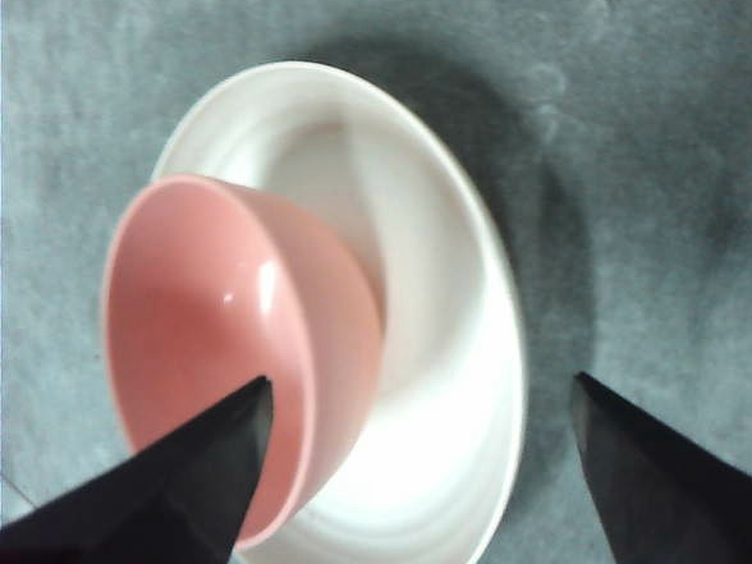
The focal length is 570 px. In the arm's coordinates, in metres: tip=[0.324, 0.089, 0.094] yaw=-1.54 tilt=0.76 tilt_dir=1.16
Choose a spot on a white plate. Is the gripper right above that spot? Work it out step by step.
White plate: pixel (305, 132)
Spot straight below the gripper: (526, 357)
Error right in the picture ~ -0.110 m
Error up in the picture ~ 0.070 m
Picture right, in the arm's axes = (cos(yaw), sin(yaw)) = (cos(-1.54), sin(-1.54)) = (0.031, -1.000)
Picture up, in the arm's axes = (-sin(yaw), cos(yaw)) = (1.000, 0.031)
Move = error right * picture right + error up * picture up = -0.110 * (0.031, -1.000) + 0.070 * (1.000, 0.031) = (0.067, 0.112) m
New position = tip + move = (0.324, 0.089) + (0.067, 0.112) = (0.391, 0.201) m
Length of the move = sqrt(0.067**2 + 0.112**2) = 0.131 m
Lined up (within 0.02 m)? 0.131 >= 0.02, so no
